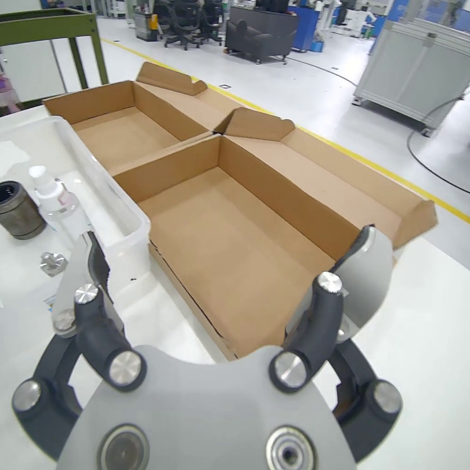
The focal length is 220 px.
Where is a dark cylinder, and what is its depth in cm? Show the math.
Position in the image: (13, 208)
Edges: (0, 224), (29, 196)
Size in pixels = sqrt((29 - 0)^2 + (224 - 196)^2) = 40 px
True size ≈ 5.1 cm
Distance from the camera = focal length * true size / size in pixels = 220 * 5.1 / 40 = 28.1 cm
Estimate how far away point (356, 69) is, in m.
3.796
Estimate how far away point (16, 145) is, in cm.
33.2
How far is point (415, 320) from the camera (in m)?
0.277
